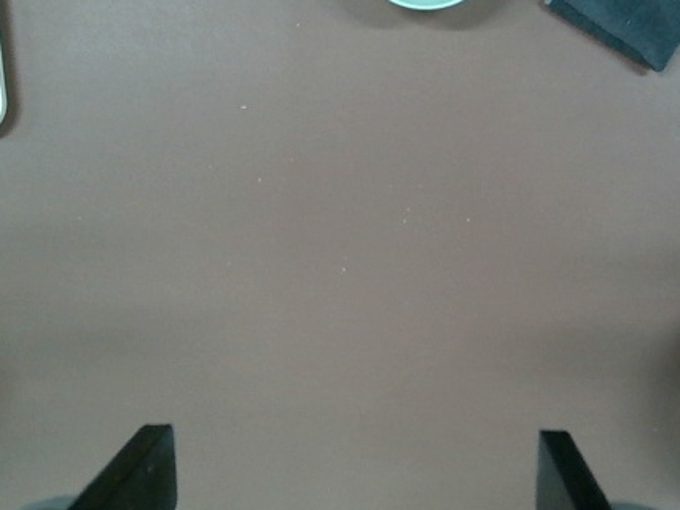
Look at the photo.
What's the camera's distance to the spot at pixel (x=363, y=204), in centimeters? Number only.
53.6

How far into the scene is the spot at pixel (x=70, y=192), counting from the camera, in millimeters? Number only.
570

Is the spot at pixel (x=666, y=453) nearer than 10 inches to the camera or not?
no

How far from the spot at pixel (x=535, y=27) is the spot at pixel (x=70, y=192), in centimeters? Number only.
42.8

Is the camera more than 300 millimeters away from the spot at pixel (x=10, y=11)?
yes

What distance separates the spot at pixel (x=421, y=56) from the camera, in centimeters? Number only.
50.1

